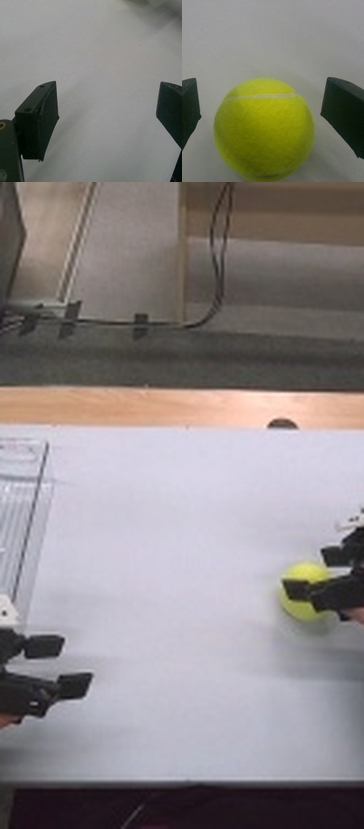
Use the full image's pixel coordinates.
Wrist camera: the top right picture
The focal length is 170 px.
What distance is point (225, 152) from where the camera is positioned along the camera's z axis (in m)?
0.09

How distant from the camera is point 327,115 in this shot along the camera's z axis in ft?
0.34

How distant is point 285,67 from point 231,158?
10.3 centimetres

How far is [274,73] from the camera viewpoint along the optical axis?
6.42 inches

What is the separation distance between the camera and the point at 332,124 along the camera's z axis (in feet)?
0.33

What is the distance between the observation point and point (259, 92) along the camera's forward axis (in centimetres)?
9.5

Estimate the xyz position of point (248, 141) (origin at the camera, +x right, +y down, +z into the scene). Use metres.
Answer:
(-0.013, 0.027, 0.086)

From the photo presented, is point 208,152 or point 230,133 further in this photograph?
point 208,152

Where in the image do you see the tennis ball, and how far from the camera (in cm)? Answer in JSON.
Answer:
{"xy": [263, 127], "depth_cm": 8.6}

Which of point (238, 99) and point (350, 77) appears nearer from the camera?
point (238, 99)

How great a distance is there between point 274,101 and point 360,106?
0.132ft

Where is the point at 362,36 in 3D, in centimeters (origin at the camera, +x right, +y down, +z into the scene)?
(8.5, -5.3, 17.3)

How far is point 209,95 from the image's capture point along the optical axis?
0.16 metres

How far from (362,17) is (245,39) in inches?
4.73

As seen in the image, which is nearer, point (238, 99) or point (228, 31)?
point (238, 99)

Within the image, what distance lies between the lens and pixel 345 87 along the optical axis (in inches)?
3.62

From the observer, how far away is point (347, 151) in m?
0.14
